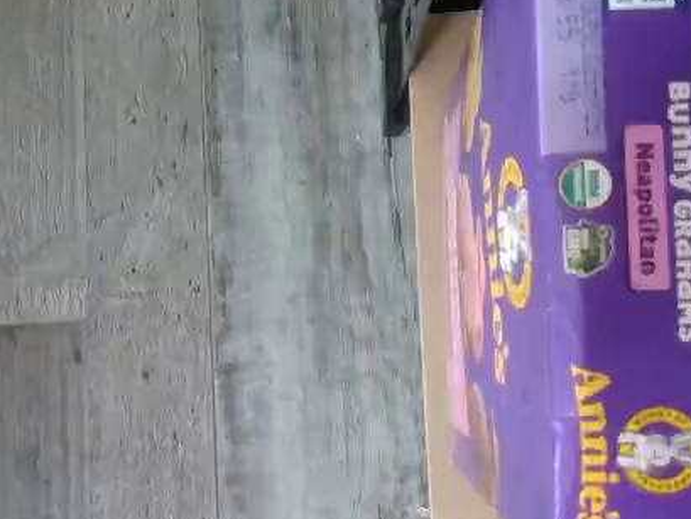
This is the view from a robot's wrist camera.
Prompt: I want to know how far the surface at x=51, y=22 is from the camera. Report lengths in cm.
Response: 47.9

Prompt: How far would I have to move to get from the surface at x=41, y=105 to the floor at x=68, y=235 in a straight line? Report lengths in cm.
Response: 6.4

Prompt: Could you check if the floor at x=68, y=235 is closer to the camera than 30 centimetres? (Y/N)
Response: N.

